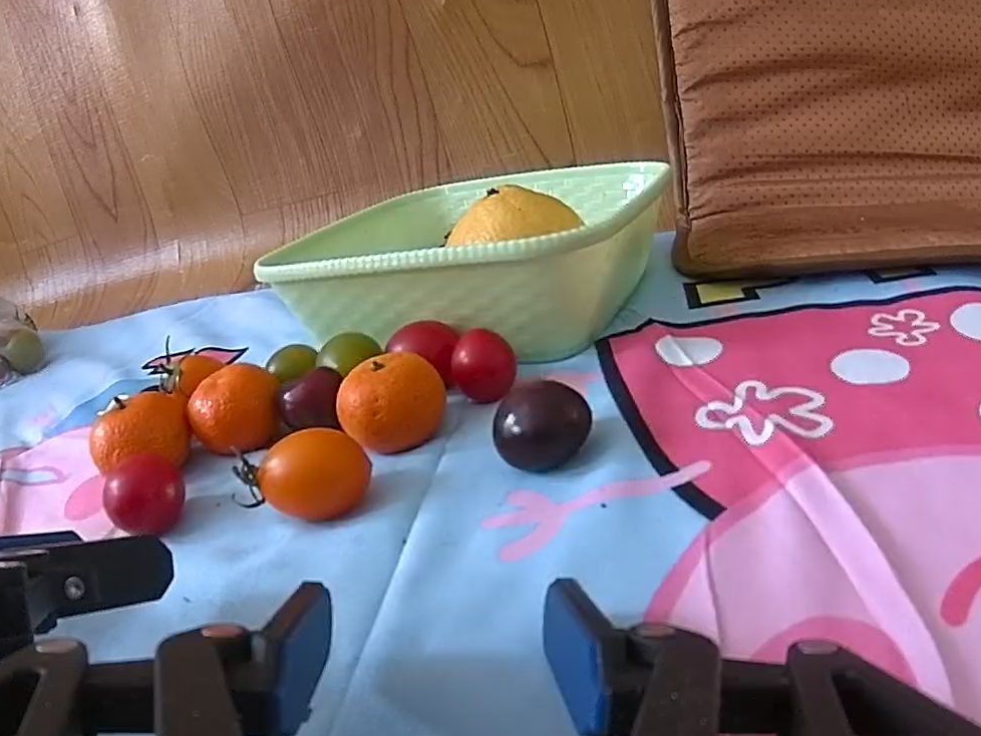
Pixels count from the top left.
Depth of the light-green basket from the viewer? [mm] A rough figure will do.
approximately 293 millimeters
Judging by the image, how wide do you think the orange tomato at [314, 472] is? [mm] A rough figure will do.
approximately 31 millimeters
